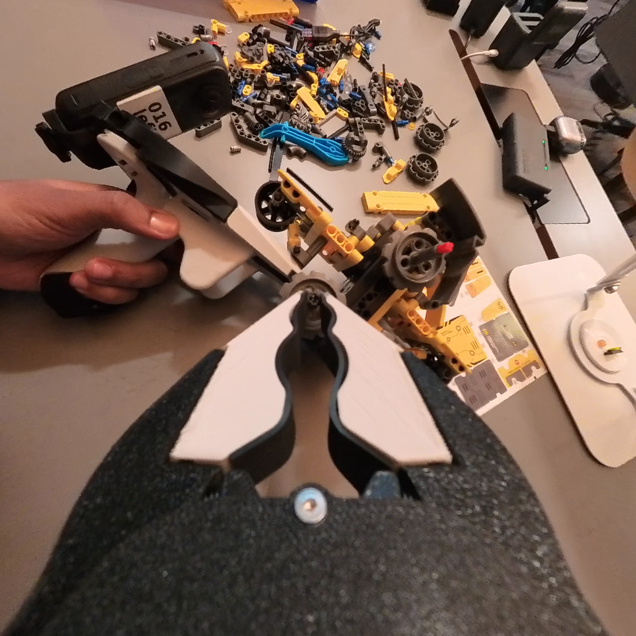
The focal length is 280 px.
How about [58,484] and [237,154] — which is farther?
[237,154]

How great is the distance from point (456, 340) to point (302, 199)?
0.208 meters

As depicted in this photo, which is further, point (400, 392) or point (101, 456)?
point (101, 456)

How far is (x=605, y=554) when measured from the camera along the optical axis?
0.255 metres

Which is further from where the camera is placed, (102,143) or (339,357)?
(102,143)

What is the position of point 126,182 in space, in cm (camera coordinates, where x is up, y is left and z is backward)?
(12.1, 17.1, -25.6)

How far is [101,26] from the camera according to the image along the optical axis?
302 millimetres

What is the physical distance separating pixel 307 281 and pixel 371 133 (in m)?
0.291

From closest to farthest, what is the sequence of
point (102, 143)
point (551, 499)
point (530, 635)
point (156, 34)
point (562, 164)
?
point (530, 635) → point (102, 143) → point (551, 499) → point (156, 34) → point (562, 164)

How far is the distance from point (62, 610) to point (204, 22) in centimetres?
50.2

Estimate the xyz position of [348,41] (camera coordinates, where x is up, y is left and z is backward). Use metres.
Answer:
(0.366, -0.041, -0.385)

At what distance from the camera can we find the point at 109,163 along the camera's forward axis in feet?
0.686

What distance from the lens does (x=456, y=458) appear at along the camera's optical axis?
0.208 feet

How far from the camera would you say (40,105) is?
0.844ft

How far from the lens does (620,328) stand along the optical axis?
34.7 centimetres

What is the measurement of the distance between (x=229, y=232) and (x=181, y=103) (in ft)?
0.355

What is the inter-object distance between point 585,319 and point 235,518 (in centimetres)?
43.5

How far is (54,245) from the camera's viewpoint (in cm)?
16.8

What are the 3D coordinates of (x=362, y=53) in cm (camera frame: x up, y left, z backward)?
(35.6, -5.9, -39.2)

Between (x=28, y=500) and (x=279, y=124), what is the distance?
367 mm

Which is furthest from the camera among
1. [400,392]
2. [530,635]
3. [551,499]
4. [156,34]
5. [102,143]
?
[156,34]

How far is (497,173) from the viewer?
1.290 feet

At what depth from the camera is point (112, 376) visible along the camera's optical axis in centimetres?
20.4
